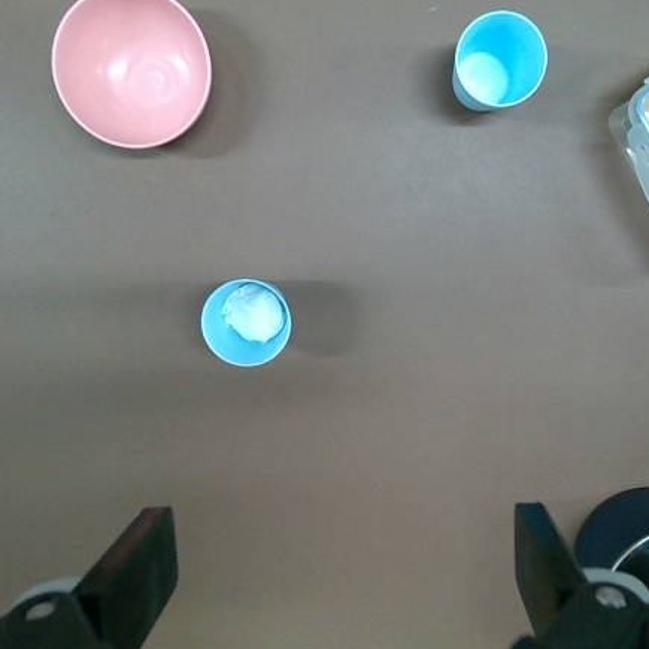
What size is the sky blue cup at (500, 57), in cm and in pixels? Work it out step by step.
Real size ~ 8.8 cm
Opposite edges: (500, 11), (500, 108)
Size in pixels = 108 - 11 = 97 px
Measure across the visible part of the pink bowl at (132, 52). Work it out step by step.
Real size ~ 13.0 cm
Opposite edges: (52, 66), (209, 66)
Size in pixels = 209 - 52 = 157 px
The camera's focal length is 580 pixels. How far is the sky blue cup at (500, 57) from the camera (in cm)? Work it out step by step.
Distance = focal length * real size / size in pixels = 580 * 8.8 / 97 = 52.6 cm
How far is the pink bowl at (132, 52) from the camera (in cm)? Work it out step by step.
Distance = focal length * real size / size in pixels = 580 * 13.0 / 157 = 48.0 cm
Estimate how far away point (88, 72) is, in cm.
50.6
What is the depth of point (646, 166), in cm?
51.6
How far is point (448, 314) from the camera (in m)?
0.58
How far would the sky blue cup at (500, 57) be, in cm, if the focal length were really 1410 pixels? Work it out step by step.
Distance = focal length * real size / size in pixels = 1410 * 8.8 / 97 = 127.9 cm
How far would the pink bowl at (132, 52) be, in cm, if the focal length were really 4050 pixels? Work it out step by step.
Distance = focal length * real size / size in pixels = 4050 * 13.0 / 157 = 335.4 cm
